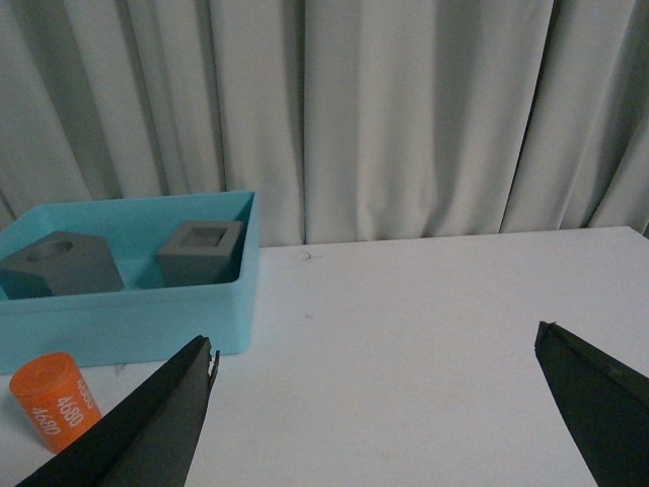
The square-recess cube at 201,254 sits 41.2cm from the gripper's fingertips.
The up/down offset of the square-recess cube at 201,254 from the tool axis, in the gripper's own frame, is 17.7cm down.
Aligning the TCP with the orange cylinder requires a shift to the left.
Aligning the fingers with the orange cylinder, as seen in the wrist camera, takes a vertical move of 18.6cm down.
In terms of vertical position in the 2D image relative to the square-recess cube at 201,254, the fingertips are further down.
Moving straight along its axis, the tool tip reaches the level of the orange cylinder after 14.5cm.
